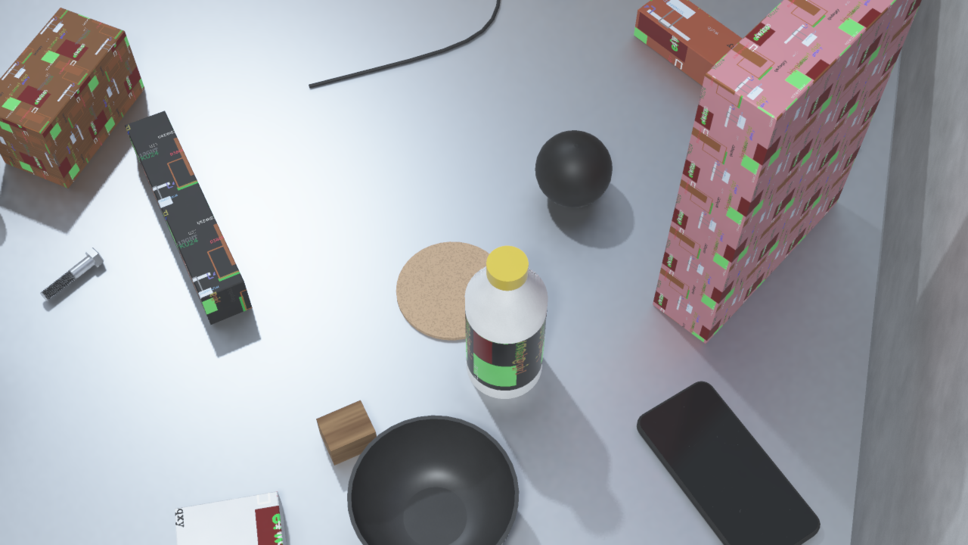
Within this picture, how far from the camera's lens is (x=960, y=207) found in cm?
104.0

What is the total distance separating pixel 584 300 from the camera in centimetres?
106.1

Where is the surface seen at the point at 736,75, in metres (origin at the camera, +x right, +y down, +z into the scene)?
(0.162, -0.126, 0.807)

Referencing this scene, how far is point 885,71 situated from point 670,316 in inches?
10.17

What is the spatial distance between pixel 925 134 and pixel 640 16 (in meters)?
0.315

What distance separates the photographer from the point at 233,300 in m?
1.035

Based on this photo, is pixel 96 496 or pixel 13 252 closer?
pixel 96 496

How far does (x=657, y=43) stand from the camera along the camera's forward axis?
3.919ft

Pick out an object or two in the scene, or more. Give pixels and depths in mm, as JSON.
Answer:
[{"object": "coaster", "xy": [439, 288], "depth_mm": 1063}, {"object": "block", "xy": [346, 431], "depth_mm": 968}]

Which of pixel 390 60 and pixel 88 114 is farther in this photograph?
pixel 390 60

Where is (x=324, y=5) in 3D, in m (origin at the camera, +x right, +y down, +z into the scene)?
(-0.156, -0.261, 1.236)

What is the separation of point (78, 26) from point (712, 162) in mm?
588

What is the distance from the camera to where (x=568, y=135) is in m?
1.072

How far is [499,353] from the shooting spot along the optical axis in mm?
948

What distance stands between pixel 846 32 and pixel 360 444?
46.5 cm

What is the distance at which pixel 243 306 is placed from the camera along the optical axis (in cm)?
104.8

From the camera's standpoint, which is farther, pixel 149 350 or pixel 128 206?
pixel 128 206

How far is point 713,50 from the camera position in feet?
3.802
